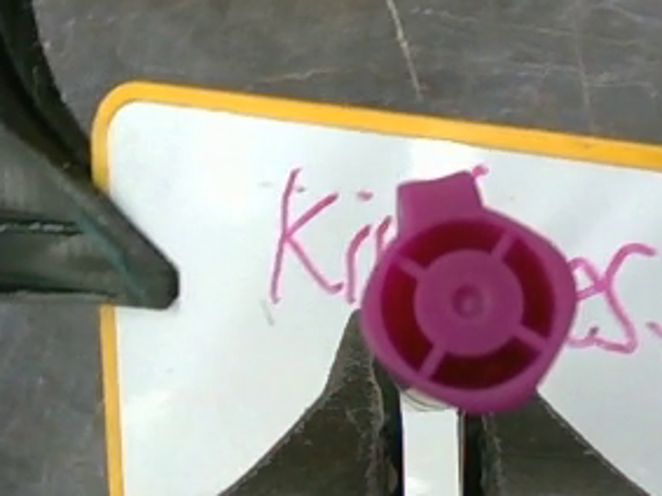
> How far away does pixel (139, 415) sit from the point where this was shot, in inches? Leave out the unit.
12.4
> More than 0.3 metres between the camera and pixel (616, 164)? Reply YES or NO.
NO
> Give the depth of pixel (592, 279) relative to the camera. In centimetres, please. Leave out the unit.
22.0
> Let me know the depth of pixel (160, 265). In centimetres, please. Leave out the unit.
29.3
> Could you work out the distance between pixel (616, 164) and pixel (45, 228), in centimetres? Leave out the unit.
18.1
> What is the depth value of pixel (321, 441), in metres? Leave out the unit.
0.097
